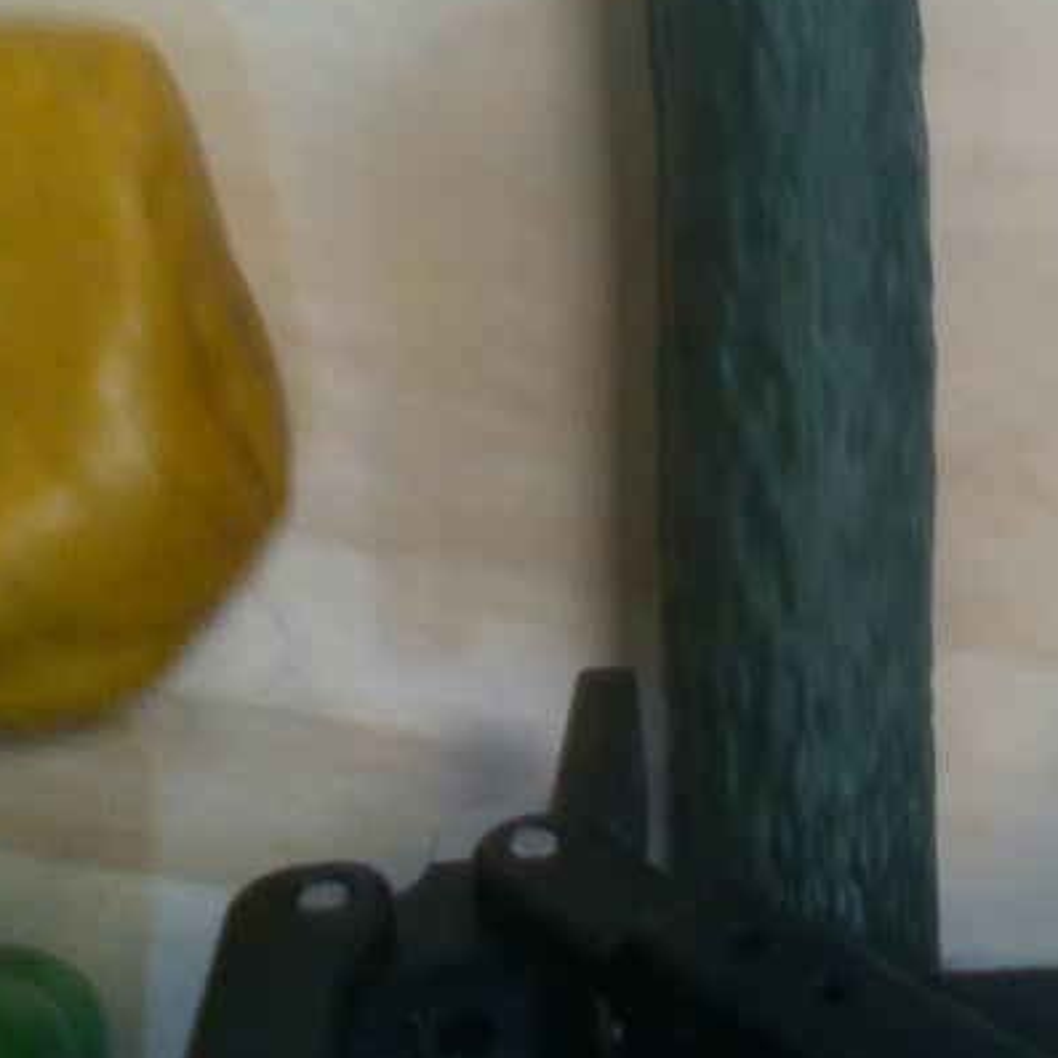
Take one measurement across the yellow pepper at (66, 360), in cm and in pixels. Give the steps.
Physical span ≈ 8.9 cm
Edges: (66, 22), (66, 728)
Span in pixels = 728 - 22 = 706 px
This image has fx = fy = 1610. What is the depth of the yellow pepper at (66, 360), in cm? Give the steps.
Depth = focal length * physical span / span in pixels = 1610 * 8.9 / 706 = 20.3 cm
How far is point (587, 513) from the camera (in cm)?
23.4
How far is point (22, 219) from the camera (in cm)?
19.2
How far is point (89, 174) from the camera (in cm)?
19.6
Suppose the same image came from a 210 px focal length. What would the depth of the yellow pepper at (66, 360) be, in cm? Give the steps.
Depth = focal length * physical span / span in pixels = 210 * 8.9 / 706 = 2.6 cm
